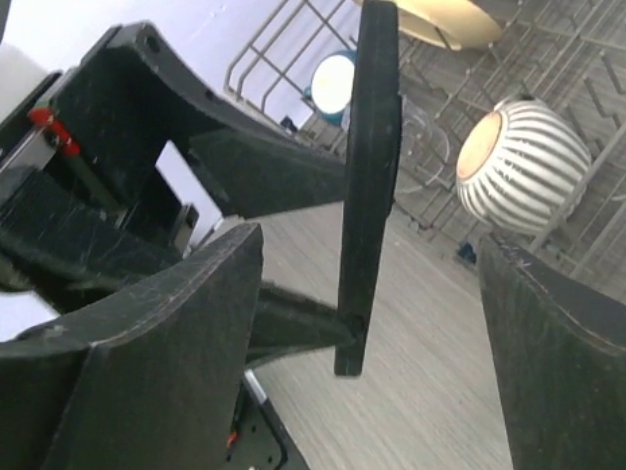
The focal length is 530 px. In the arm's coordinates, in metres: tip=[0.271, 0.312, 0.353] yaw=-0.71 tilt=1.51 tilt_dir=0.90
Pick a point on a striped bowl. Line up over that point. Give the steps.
Striped bowl: at (524, 160)
Spot straight below the gripper: (615, 438)
Error right in the image ~ 0.006 m (as if seen from straight overhead; perspective puts the point's pixel left of the landing spot)
Error up in the image ~ 0.158 m
Image right, in the arm's axes = (cos(yaw), sin(yaw)) = (cos(-0.71), sin(-0.71)) = (0.758, -0.652)
Image up, in the arm's axes = (-sin(yaw), cos(yaw)) = (0.652, 0.758)
Move = error right * image right + error up * image up = 0.006 * (0.758, -0.652) + 0.158 * (0.652, 0.758) = (0.108, 0.116) m
New position = tip + move = (0.271, 0.312) + (0.108, 0.116) = (0.379, 0.428) m
Distance to move = sqrt(0.108**2 + 0.116**2) = 0.158 m
Lined up already (within 0.02 m)? 0.158 >= 0.02, so no
